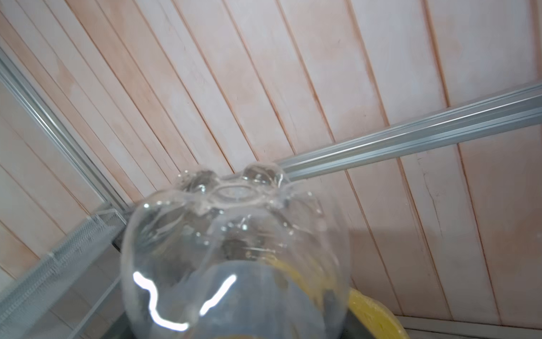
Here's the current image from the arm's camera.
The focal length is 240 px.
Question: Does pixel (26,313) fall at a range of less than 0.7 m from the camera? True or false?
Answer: true

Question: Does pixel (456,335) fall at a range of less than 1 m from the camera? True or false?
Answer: true

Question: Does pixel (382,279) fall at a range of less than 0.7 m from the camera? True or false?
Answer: true

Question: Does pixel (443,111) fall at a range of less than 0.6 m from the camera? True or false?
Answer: true

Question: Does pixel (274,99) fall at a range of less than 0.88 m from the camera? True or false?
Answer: true

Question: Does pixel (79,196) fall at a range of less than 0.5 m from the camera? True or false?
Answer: false

